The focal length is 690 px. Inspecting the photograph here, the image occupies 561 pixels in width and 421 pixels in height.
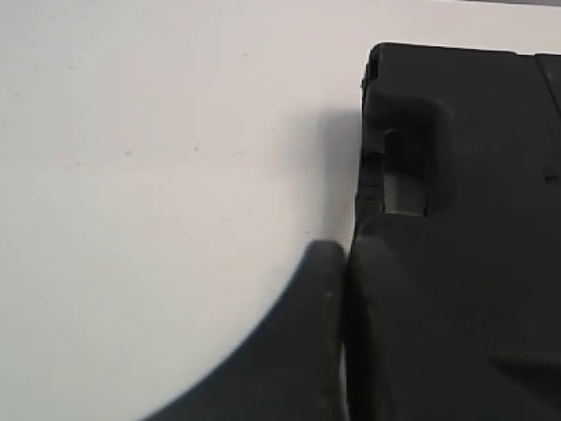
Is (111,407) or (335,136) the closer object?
(111,407)

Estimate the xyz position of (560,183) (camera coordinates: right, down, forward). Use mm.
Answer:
(139, -13, 334)

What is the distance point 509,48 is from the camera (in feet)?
1.88

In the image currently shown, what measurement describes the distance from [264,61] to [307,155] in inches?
5.27

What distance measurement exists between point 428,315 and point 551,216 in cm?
24.7

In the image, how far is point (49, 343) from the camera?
0.34 meters

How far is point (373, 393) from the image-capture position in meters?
0.08

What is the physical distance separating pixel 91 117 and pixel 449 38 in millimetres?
307

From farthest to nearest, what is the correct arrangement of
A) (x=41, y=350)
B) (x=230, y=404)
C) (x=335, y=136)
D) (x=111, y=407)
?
(x=335, y=136), (x=41, y=350), (x=111, y=407), (x=230, y=404)

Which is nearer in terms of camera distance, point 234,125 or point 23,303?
point 23,303

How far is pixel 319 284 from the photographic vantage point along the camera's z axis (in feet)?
0.33

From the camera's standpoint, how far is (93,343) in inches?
13.46

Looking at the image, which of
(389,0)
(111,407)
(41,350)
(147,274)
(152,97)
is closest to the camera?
(111,407)

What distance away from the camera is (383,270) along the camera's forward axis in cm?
10.4

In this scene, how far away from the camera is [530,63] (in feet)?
1.42

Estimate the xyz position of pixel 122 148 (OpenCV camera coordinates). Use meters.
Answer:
(-0.103, -0.041, 0.461)

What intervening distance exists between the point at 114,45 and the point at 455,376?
1.780 feet

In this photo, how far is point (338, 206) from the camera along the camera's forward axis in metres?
0.41

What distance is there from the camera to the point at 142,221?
0.41m

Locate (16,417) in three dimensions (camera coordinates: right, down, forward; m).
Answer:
(-0.109, 0.085, 0.314)

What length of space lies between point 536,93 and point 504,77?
2.4 cm

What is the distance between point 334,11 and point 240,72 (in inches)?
5.62

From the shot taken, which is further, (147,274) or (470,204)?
(147,274)
